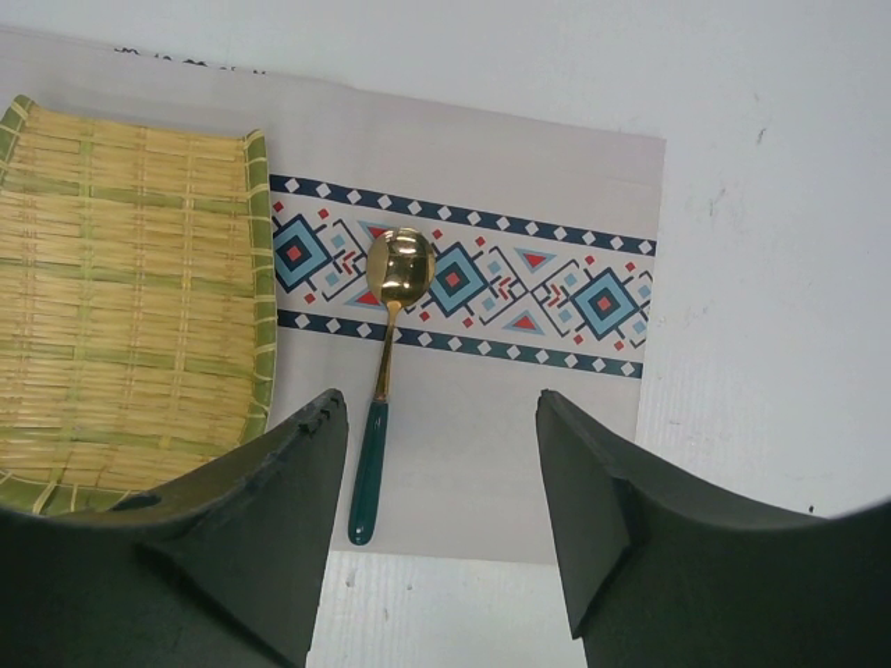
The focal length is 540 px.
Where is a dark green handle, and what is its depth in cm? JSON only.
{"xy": [366, 490], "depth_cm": 31.8}
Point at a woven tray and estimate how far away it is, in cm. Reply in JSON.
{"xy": [137, 284], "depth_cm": 30.0}
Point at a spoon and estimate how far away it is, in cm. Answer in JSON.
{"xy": [400, 256], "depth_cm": 29.9}
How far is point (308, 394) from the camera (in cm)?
32.0
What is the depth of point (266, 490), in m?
0.08
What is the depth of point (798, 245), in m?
0.36
